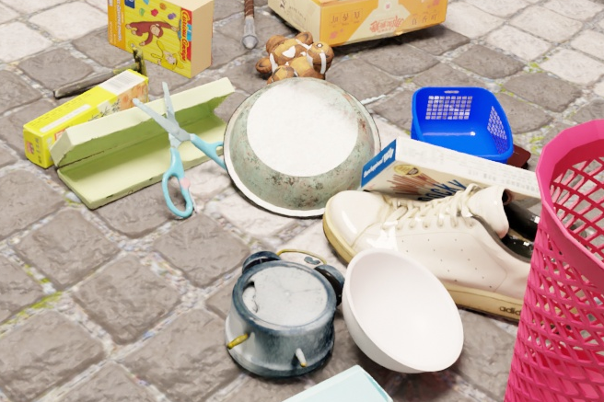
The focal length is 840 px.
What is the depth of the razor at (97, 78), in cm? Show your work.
Edge pixels: (53, 91), (145, 67)
True size across the line of sight ~ 10.6 cm
Size in pixels = sqrt((145 - 53)**2 + (91 - 67)**2) = 95 px
Distance from the camera = focal length * true size / size in pixels = 840 * 10.6 / 95 = 93.7 cm
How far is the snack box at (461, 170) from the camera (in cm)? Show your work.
Edge pixels: (363, 168), (540, 194)
True size across the line of sight ~ 16.5 cm
Size in pixels = sqrt((540 - 363)**2 + (194 - 168)**2) = 179 px
Distance from the camera = focal length * true size / size in pixels = 840 * 16.5 / 179 = 77.4 cm
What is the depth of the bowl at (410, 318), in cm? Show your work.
Edge pixels: (398, 253), (398, 372)
True size across the line of sight ~ 9.5 cm
Size in pixels = 372 - 253 = 119 px
Distance from the camera = focal length * true size / size in pixels = 840 * 9.5 / 119 = 67.1 cm
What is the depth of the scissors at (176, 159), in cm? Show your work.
Edge pixels: (146, 103), (182, 218)
True size across the line of sight ~ 11.7 cm
Size in pixels = sqrt((182 - 146)**2 + (218 - 103)**2) = 121 px
Distance from the camera = focal length * true size / size in pixels = 840 * 11.7 / 121 = 81.2 cm
